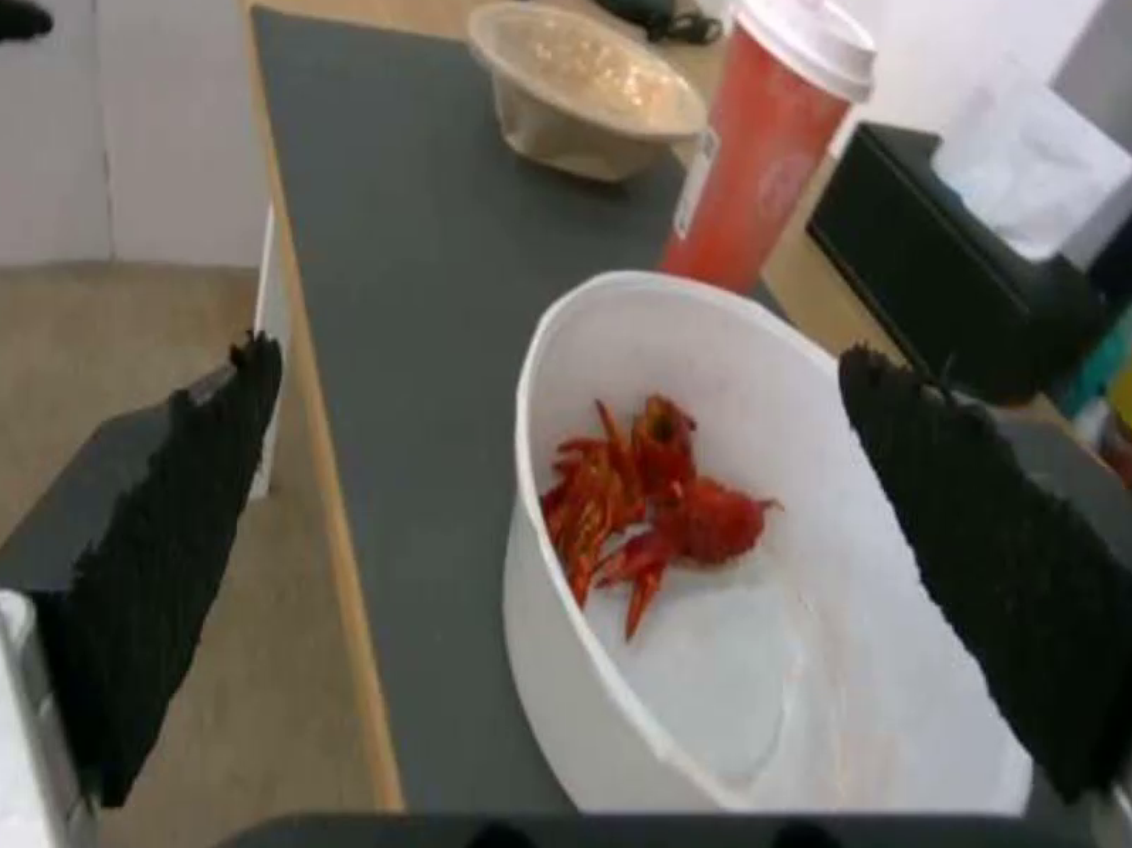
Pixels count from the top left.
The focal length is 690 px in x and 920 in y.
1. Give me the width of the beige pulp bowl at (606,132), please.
16.8 cm
